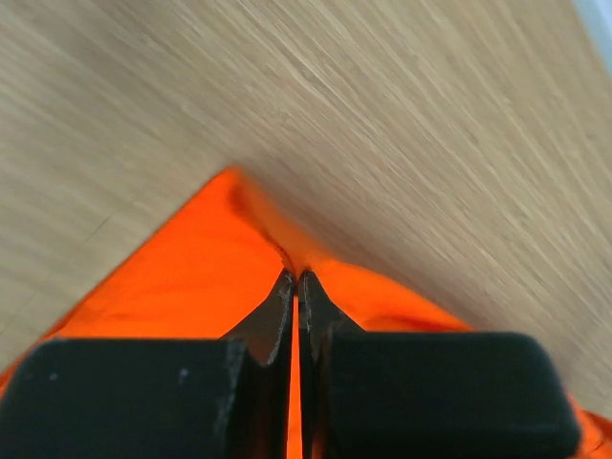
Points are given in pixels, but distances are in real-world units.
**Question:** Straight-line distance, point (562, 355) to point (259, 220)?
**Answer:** About 0.435 meters.

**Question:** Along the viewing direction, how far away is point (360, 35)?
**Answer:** About 0.267 meters.

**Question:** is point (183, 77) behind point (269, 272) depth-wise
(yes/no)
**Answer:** No.

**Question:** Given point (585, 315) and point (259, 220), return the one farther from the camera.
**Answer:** Point (585, 315).

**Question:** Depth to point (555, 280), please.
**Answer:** About 0.420 meters.

